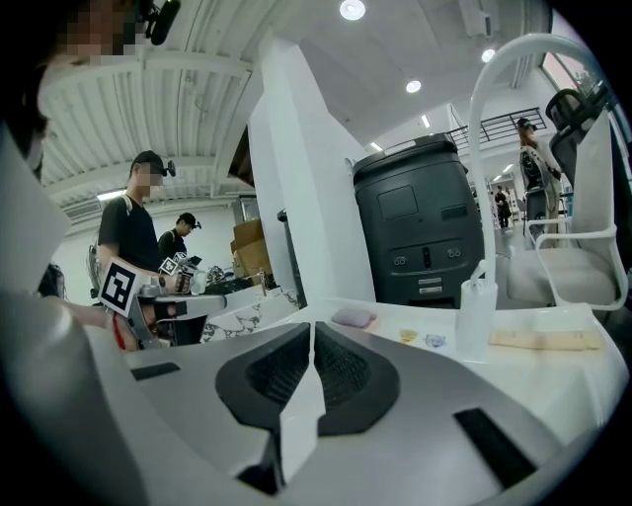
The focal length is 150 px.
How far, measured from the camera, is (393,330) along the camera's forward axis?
282 millimetres

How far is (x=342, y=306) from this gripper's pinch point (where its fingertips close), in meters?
0.359

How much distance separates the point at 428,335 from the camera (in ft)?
0.755

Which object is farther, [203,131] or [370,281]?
[203,131]

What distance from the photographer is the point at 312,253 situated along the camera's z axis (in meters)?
0.561

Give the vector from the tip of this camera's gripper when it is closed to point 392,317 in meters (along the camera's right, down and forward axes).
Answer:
(0.190, 0.108, 0.212)

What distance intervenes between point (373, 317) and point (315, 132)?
0.711 meters

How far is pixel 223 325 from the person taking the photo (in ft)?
1.652

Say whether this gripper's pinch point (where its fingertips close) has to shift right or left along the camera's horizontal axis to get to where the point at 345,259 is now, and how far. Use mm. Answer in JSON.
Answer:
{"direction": "right", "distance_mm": 114}

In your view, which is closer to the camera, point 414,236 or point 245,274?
point 414,236

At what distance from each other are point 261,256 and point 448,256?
1.487 metres

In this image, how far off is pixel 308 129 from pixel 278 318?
844 millimetres

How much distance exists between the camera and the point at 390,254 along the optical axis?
0.641 metres

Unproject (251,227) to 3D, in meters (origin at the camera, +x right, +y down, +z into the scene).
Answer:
(-0.639, -0.227, 1.386)

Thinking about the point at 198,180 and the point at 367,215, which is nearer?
the point at 367,215

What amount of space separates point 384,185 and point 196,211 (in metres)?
3.616

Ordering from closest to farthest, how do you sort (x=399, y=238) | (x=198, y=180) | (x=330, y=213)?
(x=330, y=213) → (x=399, y=238) → (x=198, y=180)

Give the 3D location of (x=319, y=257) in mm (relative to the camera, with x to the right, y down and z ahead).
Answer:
(11, 24, 535)

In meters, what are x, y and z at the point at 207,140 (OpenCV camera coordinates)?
(-1.664, -1.689, 1.670)

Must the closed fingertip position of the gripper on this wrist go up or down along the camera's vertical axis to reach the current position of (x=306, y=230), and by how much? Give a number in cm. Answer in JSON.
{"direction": "up", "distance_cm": 12.9}

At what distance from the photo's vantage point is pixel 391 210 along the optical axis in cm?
60.9

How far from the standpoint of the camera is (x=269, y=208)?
54.28 inches

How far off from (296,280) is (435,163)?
1.211m

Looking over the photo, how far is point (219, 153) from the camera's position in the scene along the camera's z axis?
1.796 metres

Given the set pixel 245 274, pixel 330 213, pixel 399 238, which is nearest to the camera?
pixel 330 213

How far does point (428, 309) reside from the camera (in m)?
0.276

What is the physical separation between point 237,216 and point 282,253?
143.0 cm
